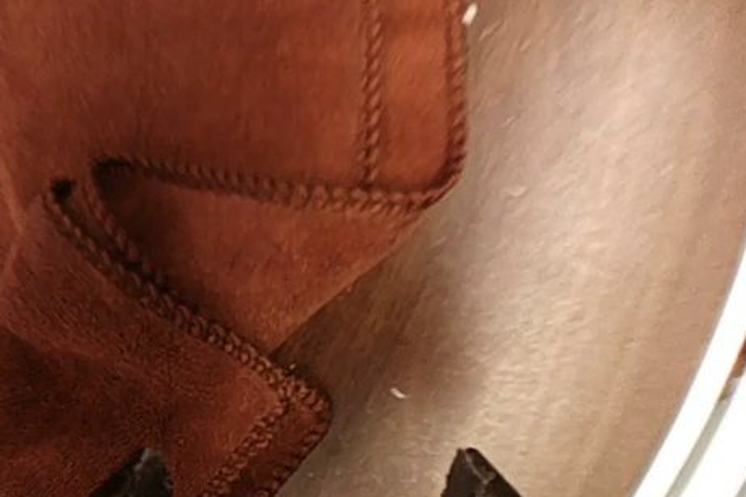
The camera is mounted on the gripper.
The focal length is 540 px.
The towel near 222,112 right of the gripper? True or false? False.
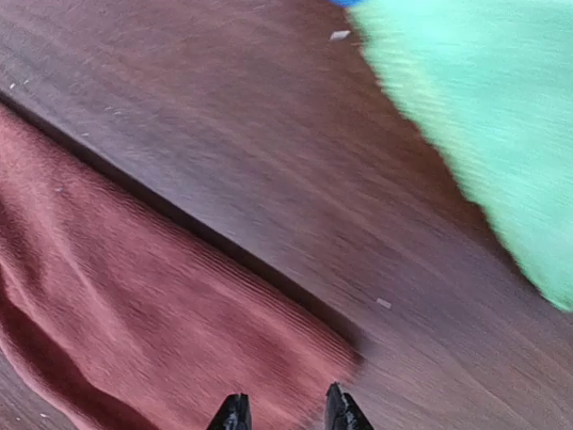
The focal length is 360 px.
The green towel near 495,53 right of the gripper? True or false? True.
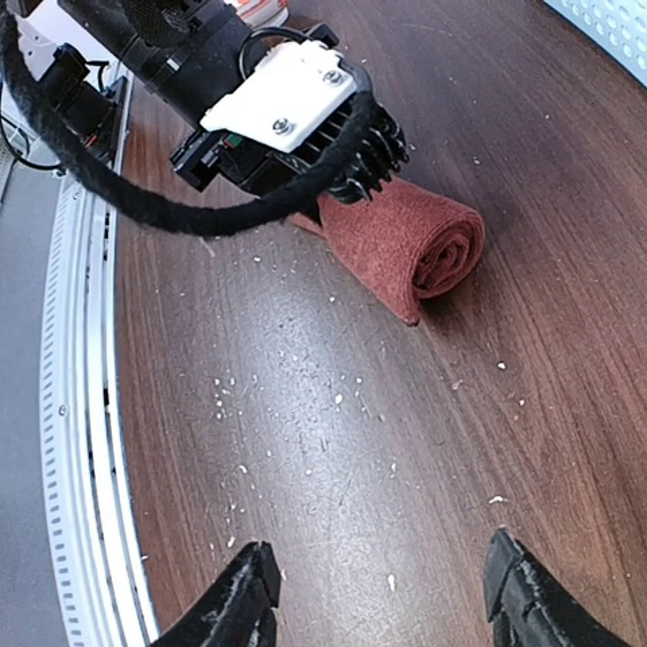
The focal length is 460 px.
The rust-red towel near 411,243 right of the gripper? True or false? True.
